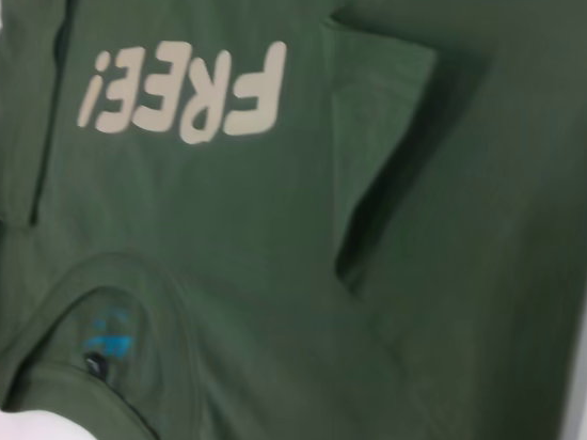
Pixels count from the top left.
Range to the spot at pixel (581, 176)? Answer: About 21.6cm.
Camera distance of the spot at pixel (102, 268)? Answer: About 37.2cm.
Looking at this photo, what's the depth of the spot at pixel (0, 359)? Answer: About 40.9cm.
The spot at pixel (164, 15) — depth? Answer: About 38.7cm.
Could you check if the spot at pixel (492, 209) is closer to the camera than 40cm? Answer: Yes.
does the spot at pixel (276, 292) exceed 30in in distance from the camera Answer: No.
